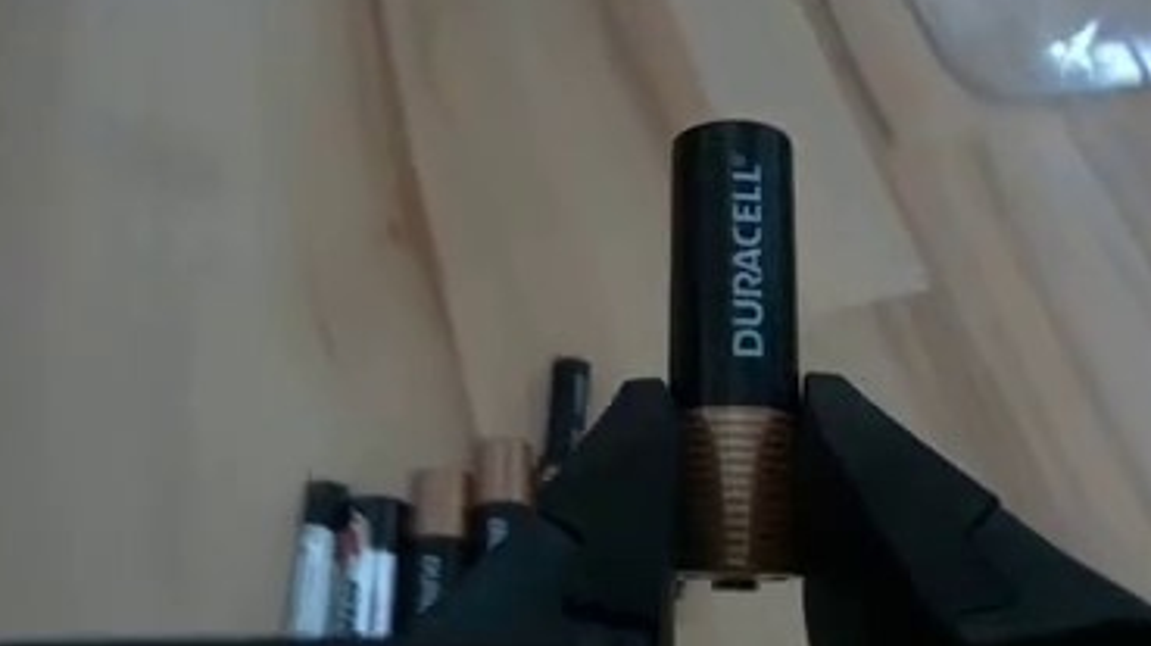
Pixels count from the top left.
Compute the real length of the copper-topped Duracell battery located at 731,354. In inches, please. Leave out the unit. Answer: 1.9
Any idea how wide the copper-topped Duracell battery located at 731,354 is, in inches? Leave out the unit. Answer: 0.5
i need the depth for the copper-topped Duracell battery located at 731,354
In inches, please. Leave out the unit. Answer: 4.1
